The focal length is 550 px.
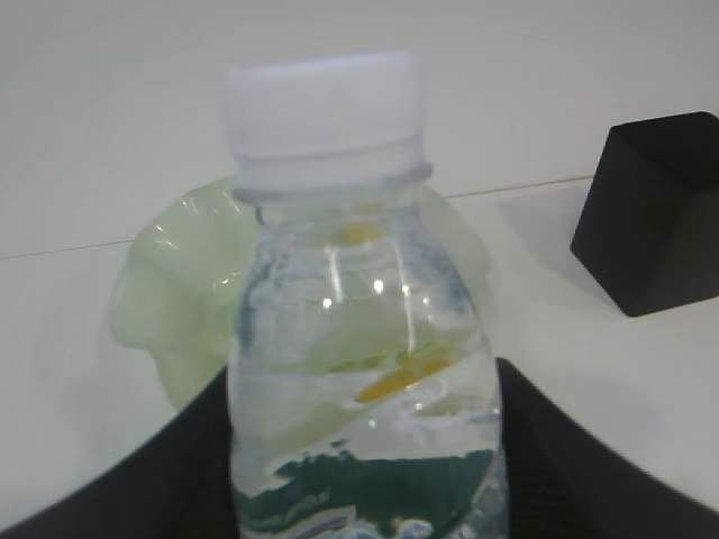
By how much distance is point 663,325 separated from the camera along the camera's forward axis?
362 mm

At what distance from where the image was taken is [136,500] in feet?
0.227

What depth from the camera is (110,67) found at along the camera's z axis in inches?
25.41

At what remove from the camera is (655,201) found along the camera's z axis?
31.9 cm

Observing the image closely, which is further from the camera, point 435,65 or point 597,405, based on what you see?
point 435,65

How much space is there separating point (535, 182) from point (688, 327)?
6.89 inches

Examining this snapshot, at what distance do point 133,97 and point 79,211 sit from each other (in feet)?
0.635

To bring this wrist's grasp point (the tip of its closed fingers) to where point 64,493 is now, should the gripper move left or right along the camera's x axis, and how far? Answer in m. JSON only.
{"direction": "left", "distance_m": 0.154}

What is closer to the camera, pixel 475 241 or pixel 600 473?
pixel 600 473

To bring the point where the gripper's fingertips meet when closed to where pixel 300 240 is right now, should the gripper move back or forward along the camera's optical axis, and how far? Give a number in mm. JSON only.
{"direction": "forward", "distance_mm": 235}

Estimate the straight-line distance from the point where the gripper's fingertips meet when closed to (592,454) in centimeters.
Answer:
5.1

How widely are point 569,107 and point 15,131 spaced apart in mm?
555

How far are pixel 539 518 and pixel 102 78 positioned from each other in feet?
2.204

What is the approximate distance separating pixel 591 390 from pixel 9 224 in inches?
17.45

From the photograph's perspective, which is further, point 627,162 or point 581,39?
point 581,39

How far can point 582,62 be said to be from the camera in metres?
0.652

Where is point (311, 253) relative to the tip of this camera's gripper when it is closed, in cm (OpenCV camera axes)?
(-3.3, -3.0, 22.7)

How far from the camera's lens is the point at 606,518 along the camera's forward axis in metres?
0.065

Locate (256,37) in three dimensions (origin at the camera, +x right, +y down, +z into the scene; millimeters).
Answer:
(-132, -271, 706)

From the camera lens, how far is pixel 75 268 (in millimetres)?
406

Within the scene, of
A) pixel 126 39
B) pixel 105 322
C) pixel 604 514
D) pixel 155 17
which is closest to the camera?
pixel 604 514

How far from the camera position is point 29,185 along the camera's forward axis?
0.481 metres

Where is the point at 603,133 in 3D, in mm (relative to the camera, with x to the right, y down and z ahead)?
(236, -114, 540)

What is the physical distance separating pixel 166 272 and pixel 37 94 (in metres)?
0.380

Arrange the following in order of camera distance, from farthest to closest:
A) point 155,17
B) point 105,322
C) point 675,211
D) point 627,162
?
point 155,17, point 105,322, point 627,162, point 675,211

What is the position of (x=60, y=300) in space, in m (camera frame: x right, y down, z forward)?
(-0.207, 0.034, 0.384)

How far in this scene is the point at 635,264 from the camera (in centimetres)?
34.9
